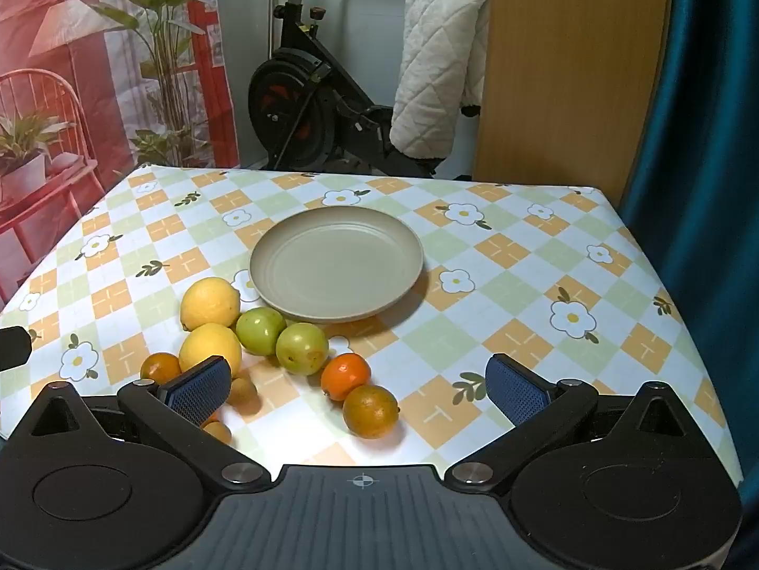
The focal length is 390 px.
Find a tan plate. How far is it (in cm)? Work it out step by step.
Pixel: (328, 265)
Opposite edges: (249, 264), (423, 264)
Apparent span = 423 − 249 = 174 px
Actual span ≈ 19.6 cm
Depth = focal length × actual span ÷ apparent span = 390 × 19.6 ÷ 174 = 43.9 cm
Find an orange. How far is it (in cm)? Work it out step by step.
Pixel: (345, 372)
Opposite edges: (323, 390), (364, 359)
Apparent span = √((364 − 323)² + (390 − 359)²) = 51 px
Actual span ≈ 4.4 cm
Depth = focal length × actual span ÷ apparent span = 390 × 4.4 ÷ 51 = 33.6 cm
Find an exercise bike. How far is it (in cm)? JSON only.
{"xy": [310, 113], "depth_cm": 133.9}
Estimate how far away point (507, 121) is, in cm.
66.8
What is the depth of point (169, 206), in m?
0.59
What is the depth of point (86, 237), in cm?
52.9
